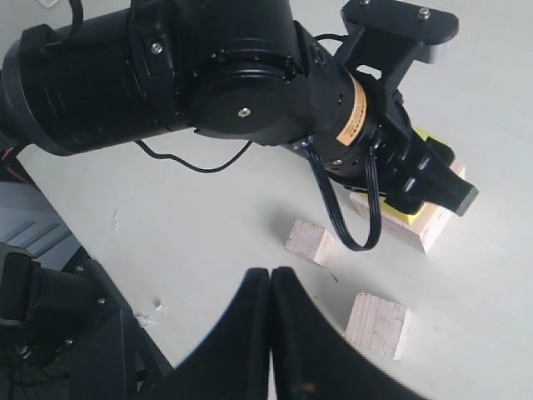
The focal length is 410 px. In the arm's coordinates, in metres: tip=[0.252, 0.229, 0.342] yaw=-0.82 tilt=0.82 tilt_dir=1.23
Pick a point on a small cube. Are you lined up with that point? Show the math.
Small cube: at (378, 324)
Where the gripper would land if lowered straight down: (410, 326)
Gap right in the picture: about -0.026 m
Gap up in the picture: about 0.001 m
Picture right, in the arm's axes = (cos(yaw), sin(yaw)) = (cos(-0.82), sin(-0.82)) = (0.682, -0.731)
Picture up, in the arm's axes = (-sin(yaw), cos(yaw)) = (0.731, 0.682)
Move = gap right * picture right + gap up * picture up = -0.026 * (0.682, -0.731) + 0.001 * (0.731, 0.682) = (-0.017, 0.020) m
New position = tip + move = (0.252, 0.229) + (-0.017, 0.020) = (0.235, 0.249) m
Distance to move = sqrt((-0.017)^2 + 0.020^2) = 0.026 m
Lined up (within 0.02 m)? 0.026 >= 0.02, so no
